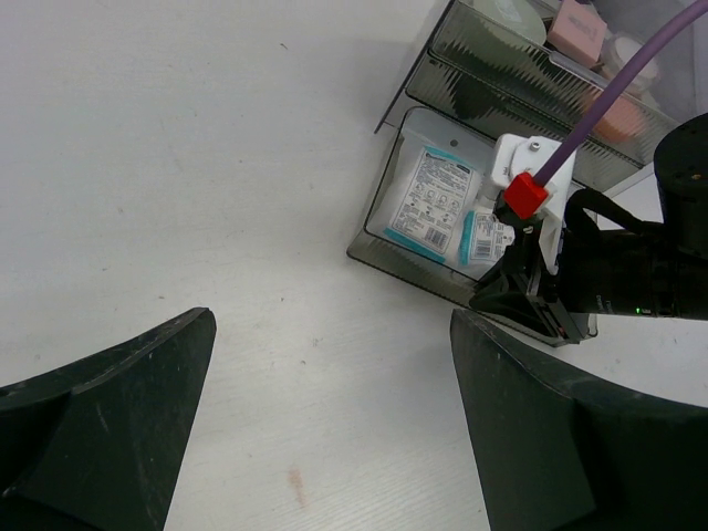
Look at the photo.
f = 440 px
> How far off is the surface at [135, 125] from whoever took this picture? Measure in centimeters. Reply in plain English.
Along the camera's viewing axis, the surface at [135, 125] is 38.1 cm out.
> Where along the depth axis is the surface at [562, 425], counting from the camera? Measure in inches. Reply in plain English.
The surface at [562, 425] appears at a camera distance of 2.8 in.
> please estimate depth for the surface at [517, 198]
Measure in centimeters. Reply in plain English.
From the viewpoint of this photo, the surface at [517, 198] is 23.2 cm away.
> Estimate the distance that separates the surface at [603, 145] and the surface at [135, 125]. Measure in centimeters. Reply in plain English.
The segment joining the surface at [603, 145] and the surface at [135, 125] has a length of 41.8 cm.
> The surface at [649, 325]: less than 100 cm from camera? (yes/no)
Yes
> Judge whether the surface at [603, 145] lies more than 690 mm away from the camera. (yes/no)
No
